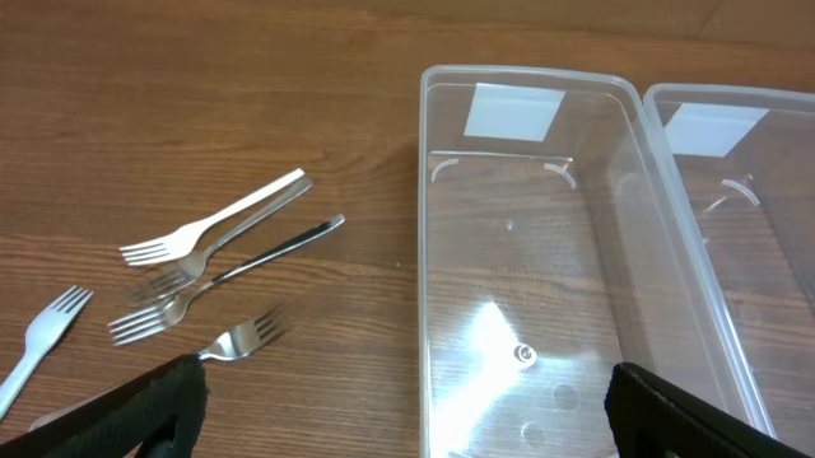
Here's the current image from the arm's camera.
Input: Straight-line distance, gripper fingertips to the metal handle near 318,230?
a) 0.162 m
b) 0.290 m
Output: b) 0.290 m
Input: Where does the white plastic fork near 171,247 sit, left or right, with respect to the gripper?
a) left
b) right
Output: a) left
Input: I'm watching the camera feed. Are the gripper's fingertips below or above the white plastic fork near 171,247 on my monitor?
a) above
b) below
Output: b) below
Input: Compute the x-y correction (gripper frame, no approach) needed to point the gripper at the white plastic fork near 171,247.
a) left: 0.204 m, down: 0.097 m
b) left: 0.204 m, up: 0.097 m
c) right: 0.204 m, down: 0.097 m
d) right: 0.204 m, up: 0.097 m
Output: a) left: 0.204 m, down: 0.097 m
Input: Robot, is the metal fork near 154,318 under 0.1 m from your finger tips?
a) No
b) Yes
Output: a) No
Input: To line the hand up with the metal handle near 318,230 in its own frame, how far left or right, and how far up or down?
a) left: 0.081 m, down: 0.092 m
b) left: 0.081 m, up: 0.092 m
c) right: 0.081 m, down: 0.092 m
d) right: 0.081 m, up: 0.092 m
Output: a) left: 0.081 m, down: 0.092 m
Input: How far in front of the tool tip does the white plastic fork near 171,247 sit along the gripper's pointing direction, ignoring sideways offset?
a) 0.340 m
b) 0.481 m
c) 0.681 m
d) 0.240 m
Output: d) 0.240 m
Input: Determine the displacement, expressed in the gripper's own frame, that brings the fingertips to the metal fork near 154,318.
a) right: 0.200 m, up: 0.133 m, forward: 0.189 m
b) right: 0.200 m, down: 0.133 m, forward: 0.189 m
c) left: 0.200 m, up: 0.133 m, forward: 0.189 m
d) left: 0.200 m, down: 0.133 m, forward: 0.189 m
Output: d) left: 0.200 m, down: 0.133 m, forward: 0.189 m
